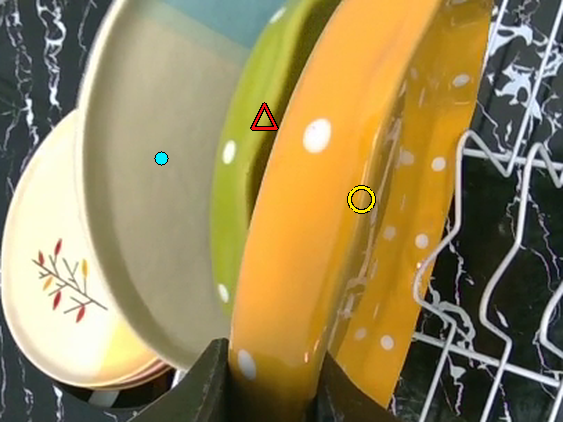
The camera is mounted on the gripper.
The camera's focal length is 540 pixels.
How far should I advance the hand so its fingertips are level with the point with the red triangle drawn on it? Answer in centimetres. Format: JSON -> {"result_cm": 6.0}
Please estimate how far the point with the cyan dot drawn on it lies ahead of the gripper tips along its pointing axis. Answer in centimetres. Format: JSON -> {"result_cm": 8.8}
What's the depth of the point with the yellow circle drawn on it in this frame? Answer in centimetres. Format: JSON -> {"result_cm": 9.5}
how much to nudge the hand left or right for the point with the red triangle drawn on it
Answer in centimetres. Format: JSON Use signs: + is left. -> {"left_cm": 0.3}
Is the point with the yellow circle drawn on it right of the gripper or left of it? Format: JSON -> {"result": "right"}
